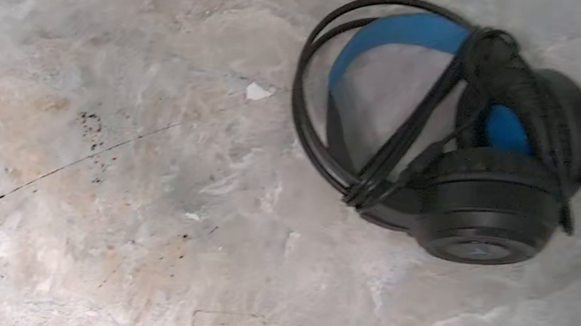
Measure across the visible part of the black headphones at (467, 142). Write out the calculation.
Actual size: about 21.7 cm
Endpoints: (300, 53), (570, 197)
Apparent size = sqrt((570 - 300)^2 + (197 - 53)^2) = 306 px
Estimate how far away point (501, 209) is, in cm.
31.1
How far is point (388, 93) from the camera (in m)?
0.425
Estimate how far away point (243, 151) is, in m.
0.402
